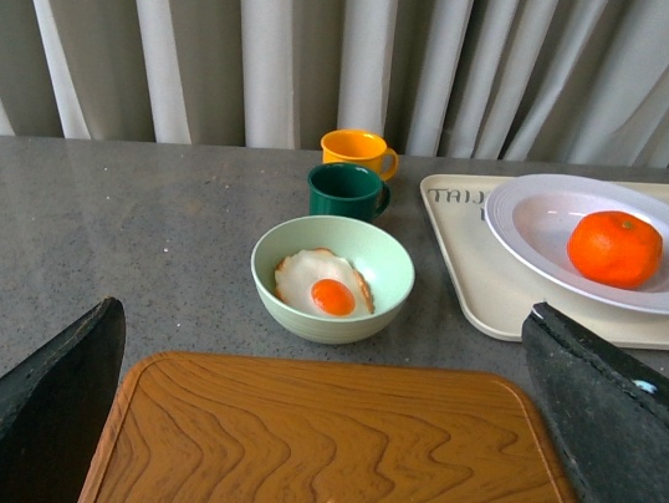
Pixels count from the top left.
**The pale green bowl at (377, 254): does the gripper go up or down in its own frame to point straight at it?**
Down

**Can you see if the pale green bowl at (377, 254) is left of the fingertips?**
No

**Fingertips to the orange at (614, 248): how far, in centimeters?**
Roughly 44cm

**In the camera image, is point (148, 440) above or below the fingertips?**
Below

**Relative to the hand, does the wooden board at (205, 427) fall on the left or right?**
Left

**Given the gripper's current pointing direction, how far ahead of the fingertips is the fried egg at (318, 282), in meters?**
Roughly 0.26m

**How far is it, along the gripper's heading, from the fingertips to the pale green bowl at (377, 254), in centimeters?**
Roughly 29cm

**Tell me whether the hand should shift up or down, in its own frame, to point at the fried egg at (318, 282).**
Down

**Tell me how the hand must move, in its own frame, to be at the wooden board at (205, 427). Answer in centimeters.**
Left: 5cm, then down: 21cm, then forward: 13cm

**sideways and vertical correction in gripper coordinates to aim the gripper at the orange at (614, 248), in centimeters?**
Right: 29cm, then down: 17cm

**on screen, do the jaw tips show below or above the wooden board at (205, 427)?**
Above

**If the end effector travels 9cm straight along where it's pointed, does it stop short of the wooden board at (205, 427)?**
Yes

